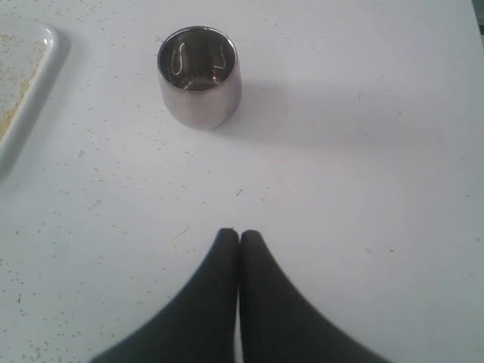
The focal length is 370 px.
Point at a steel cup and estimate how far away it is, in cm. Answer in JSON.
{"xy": [198, 76], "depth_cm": 36.7}
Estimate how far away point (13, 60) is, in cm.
40.7
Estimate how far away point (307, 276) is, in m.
0.314
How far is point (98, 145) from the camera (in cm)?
36.6
